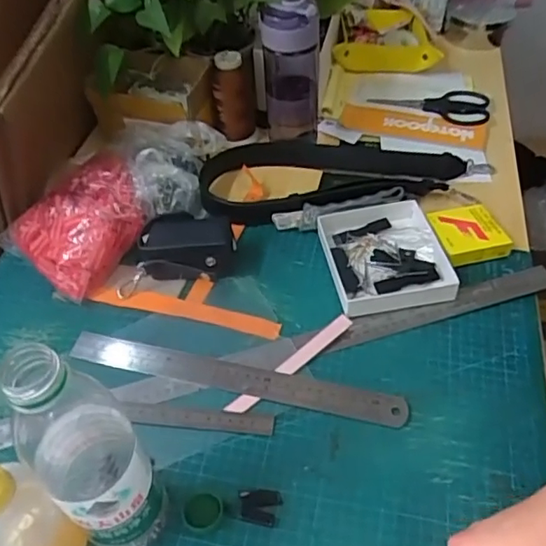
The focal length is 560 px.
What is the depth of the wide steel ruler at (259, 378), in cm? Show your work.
Edge pixels: (76, 344), (409, 414)
Real size: about 31.9 cm
Size in the image = sqrt((409 - 76)^2 + (414 - 344)^2) = 340 px
Depth = focal length * real size / size in the image = 560 * 31.9 / 340 = 52.5 cm
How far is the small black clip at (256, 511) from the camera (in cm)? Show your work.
Edge pixels: (240, 503), (282, 503)
Real size: about 3.4 cm
Size in the image = 282 - 240 = 42 px
Depth = focal length * real size / size in the image = 560 * 3.4 / 42 = 45.3 cm
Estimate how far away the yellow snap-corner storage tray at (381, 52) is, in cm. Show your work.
Edge pixels: (332, 51), (443, 53)
Real size: about 17.7 cm
Size in the image = sqrt((443 - 332)^2 + (53 - 51)^2) = 111 px
Depth = focal length * real size / size in the image = 560 * 17.7 / 111 = 89.3 cm
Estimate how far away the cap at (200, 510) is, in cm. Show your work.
Edge pixels: (182, 512), (223, 512)
Real size: about 3.2 cm
Size in the image = 223 - 182 = 41 px
Depth = focal length * real size / size in the image = 560 * 3.2 / 41 = 43.7 cm
